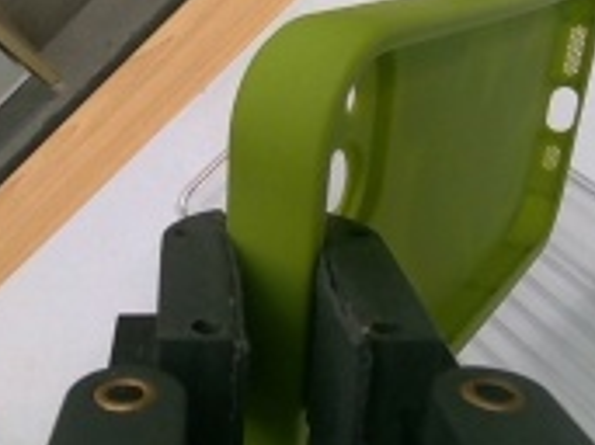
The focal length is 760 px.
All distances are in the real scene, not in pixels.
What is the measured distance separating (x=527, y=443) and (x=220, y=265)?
0.042 m

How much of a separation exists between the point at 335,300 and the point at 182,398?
0.024 metres

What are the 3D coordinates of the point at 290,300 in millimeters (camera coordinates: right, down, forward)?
(-1, 10, 99)

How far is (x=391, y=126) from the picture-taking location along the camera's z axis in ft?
0.452

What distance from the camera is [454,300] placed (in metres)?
0.201

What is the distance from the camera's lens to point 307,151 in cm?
9.2

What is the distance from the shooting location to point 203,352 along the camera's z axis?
78mm

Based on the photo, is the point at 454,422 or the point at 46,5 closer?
the point at 454,422

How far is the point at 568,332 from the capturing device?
0.929 ft

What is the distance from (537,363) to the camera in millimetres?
282

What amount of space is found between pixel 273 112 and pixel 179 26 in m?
0.411

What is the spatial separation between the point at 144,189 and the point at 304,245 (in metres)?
0.318

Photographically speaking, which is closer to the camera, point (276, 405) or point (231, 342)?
point (231, 342)

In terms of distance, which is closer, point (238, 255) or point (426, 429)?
point (426, 429)

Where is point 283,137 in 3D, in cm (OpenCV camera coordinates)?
(-0.2, -1.0, 9.3)

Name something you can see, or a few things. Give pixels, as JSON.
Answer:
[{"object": "green phone case", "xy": [422, 144]}]

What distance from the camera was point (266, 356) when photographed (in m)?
0.105

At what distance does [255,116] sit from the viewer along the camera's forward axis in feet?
0.308
